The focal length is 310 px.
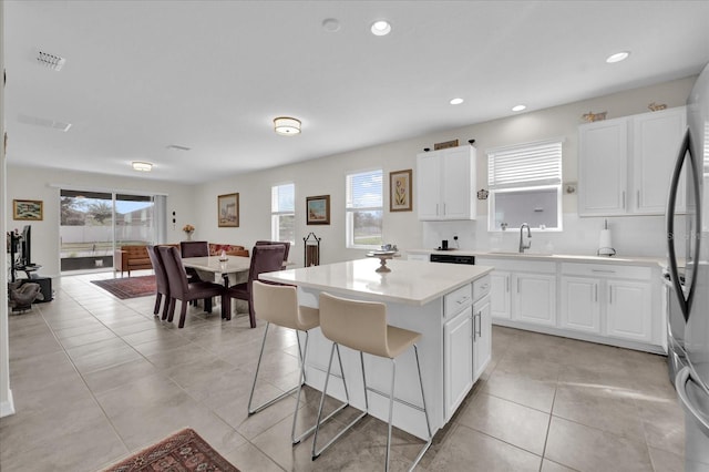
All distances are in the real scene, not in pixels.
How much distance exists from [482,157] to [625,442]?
3458 mm

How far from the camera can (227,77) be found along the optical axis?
3.04 m

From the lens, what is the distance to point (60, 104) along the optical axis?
3.65 meters

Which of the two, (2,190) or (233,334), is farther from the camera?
(233,334)

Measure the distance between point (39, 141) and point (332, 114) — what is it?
5.07 meters

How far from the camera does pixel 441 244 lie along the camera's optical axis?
15.4ft

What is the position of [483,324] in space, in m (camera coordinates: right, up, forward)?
(0.97, -0.66, 2.31)

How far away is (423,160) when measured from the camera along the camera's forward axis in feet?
15.0

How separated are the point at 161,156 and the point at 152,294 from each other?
276 centimetres

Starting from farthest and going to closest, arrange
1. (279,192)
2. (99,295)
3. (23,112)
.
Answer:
1. (279,192)
2. (99,295)
3. (23,112)

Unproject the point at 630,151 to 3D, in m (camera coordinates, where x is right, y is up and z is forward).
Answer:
(2.82, 0.86, 3.12)

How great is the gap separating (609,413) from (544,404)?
14.9 inches

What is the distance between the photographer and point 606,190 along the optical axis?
3.28 meters

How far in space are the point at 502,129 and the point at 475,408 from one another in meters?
3.56

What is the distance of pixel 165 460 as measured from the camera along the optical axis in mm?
1617

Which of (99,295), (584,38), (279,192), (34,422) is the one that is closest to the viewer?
(34,422)

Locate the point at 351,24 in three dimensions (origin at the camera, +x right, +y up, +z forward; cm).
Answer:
(-2, 156, 227)

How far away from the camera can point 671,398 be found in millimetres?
2152

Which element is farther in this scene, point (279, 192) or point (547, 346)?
point (279, 192)

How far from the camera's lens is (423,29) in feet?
7.64

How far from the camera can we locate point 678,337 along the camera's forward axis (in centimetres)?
145

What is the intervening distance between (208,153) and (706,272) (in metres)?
6.65

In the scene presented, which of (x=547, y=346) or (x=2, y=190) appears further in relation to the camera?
(x=547, y=346)
